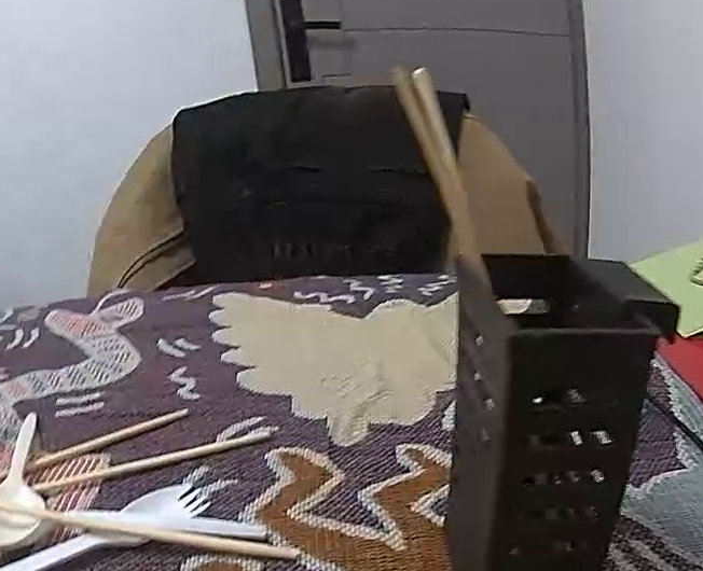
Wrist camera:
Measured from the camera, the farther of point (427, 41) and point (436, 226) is point (427, 41).
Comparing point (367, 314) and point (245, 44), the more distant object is point (245, 44).
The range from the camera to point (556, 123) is 177cm.
